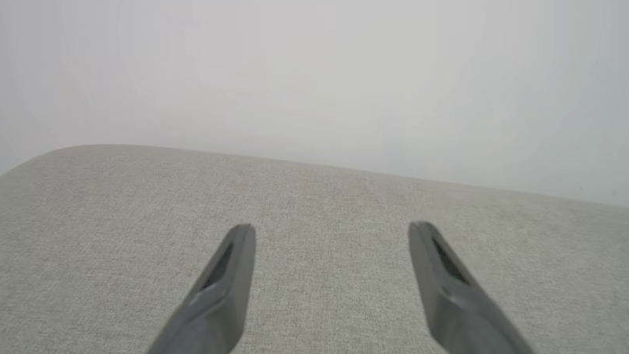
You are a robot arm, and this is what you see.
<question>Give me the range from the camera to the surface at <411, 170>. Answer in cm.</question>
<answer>Roughly 67.8 centimetres.</answer>
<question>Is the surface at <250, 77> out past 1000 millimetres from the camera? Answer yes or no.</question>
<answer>no</answer>
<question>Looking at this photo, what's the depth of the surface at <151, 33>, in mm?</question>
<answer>580 millimetres, roughly.</answer>
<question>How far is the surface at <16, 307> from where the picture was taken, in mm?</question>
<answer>Roughly 264 millimetres.</answer>
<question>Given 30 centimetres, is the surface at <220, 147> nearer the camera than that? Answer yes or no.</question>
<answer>no</answer>
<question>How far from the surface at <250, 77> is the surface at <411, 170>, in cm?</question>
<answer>Roughly 31.4 centimetres in a straight line.</answer>
